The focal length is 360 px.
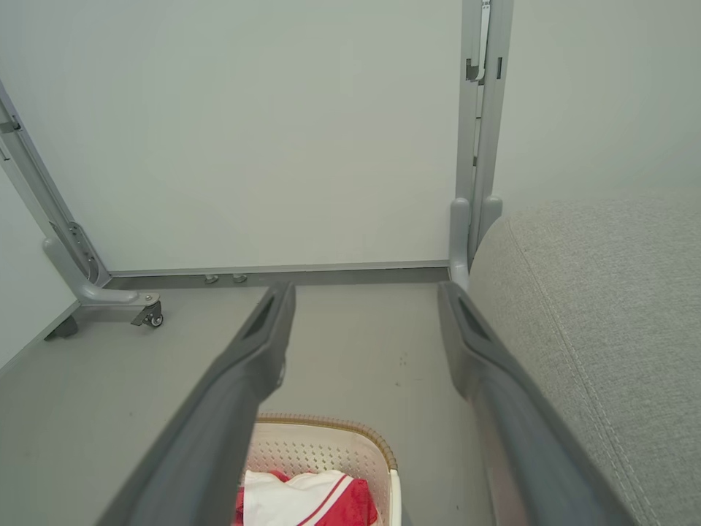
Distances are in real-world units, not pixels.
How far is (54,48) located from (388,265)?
0.837 metres

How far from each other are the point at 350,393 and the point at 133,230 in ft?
2.263

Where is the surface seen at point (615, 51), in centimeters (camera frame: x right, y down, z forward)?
(45.6, -36.3, 59.5)

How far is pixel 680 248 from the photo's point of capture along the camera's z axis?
33.7 centimetres

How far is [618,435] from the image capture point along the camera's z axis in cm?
23.3

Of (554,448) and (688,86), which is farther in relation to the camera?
(688,86)

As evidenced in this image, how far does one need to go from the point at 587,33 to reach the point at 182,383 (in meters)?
0.994

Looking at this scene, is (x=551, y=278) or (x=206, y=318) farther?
(x=206, y=318)

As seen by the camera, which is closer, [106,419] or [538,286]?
[538,286]

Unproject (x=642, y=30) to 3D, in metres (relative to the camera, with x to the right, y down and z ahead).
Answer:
(0.488, -0.390, 0.573)

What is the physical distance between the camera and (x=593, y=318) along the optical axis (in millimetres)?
306

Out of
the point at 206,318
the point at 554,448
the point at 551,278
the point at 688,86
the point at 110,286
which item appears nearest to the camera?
the point at 554,448

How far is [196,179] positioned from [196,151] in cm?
6.6

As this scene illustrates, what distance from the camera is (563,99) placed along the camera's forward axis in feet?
2.119

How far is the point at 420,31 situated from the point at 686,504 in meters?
0.691

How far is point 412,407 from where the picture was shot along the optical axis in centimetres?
63.1

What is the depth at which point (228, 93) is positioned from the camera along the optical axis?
707 mm

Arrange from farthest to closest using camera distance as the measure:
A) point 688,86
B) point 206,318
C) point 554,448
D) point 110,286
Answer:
point 110,286 > point 206,318 > point 688,86 > point 554,448

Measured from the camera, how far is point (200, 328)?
878mm

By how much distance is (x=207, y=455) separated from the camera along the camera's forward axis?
6.3 cm

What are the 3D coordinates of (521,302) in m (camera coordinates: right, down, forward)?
(0.179, 0.042, 0.375)

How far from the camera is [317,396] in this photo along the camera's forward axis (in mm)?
675

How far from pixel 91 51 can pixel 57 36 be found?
2.81 inches
